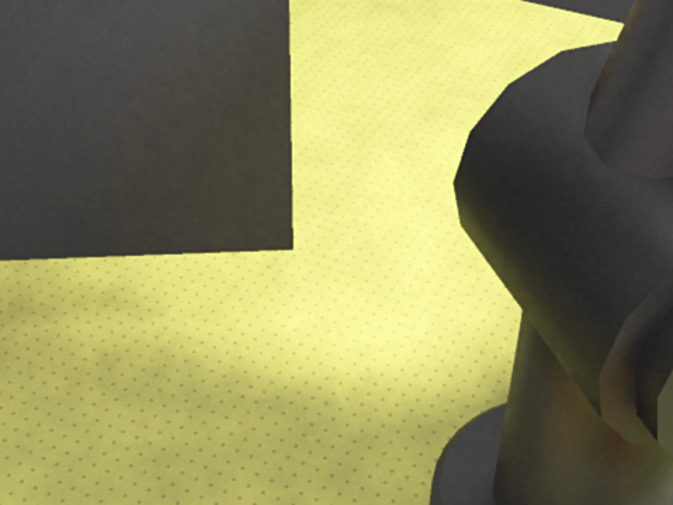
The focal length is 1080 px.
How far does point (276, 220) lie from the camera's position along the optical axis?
0.516 meters

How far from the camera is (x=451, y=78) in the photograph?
904 mm

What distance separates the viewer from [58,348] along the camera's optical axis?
0.650 meters

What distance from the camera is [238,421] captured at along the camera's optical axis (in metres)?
0.606

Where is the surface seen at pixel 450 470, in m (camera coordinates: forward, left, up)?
(0.537, -0.056, -0.108)

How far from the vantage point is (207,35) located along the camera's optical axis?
45.3cm

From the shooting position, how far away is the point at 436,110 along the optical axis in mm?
865

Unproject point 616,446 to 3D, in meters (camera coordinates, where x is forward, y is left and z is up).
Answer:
(0.440, -0.113, -0.079)

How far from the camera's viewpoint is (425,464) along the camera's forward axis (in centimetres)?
58.4

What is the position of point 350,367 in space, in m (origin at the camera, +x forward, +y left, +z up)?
(0.640, -0.008, -0.068)

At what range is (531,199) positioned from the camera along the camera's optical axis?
1.316 ft

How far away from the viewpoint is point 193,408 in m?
0.613
